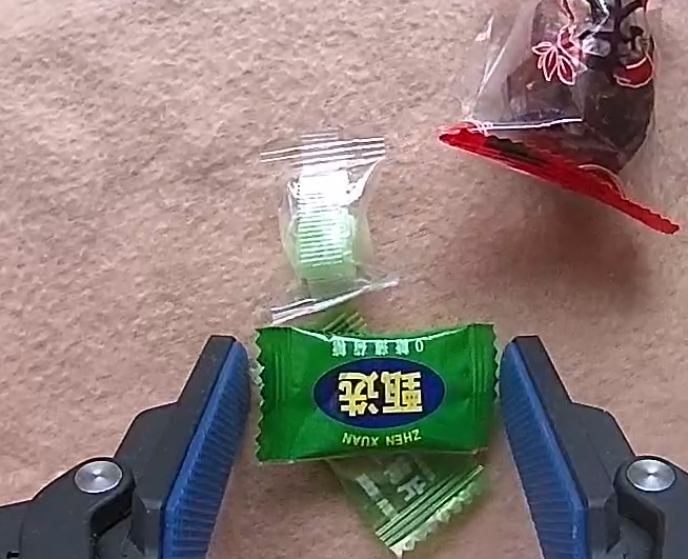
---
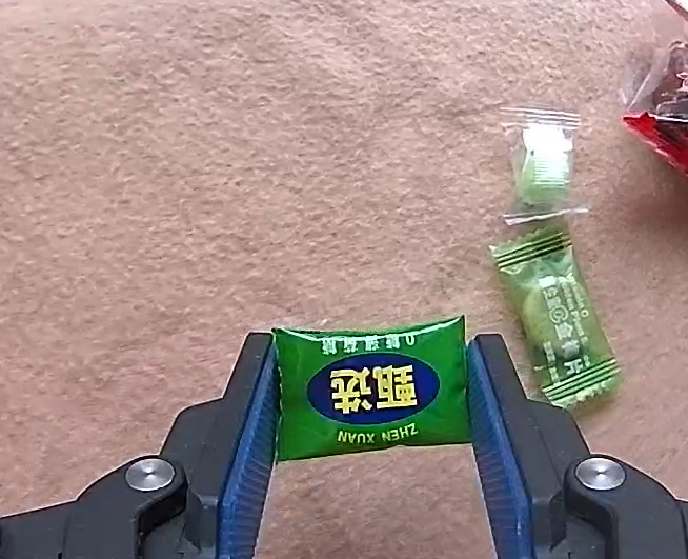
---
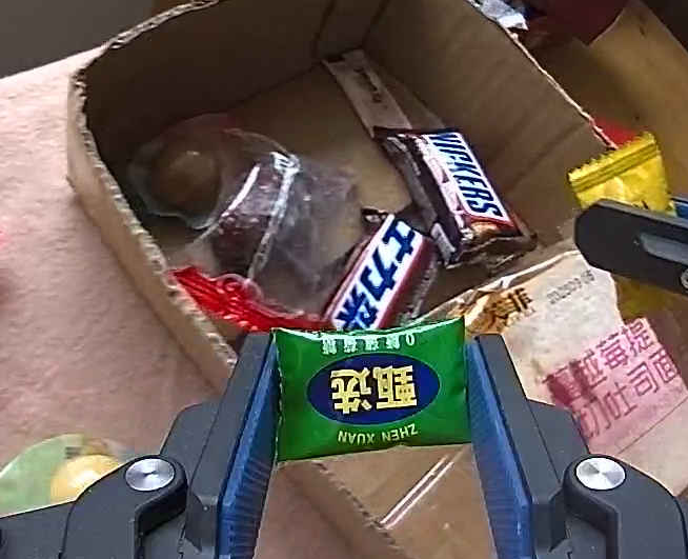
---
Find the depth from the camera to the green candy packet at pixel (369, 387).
11.9 cm or so.
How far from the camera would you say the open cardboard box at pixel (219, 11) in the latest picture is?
20.7 cm or so.
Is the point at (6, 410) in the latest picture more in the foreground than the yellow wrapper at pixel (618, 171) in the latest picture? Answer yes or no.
No.
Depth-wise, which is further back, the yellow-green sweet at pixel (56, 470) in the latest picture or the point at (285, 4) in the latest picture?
The farther one is the point at (285, 4) in the latest picture.
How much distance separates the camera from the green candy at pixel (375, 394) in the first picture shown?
That's 11.8 cm.
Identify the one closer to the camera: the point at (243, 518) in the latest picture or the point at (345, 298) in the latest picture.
The nearer one is the point at (243, 518) in the latest picture.
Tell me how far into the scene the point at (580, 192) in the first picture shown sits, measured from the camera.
Roughly 13.1 cm from the viewpoint.
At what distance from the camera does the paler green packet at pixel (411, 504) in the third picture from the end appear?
It's roughly 12.4 cm from the lens.
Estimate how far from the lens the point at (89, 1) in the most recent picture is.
That's 77.1 cm.
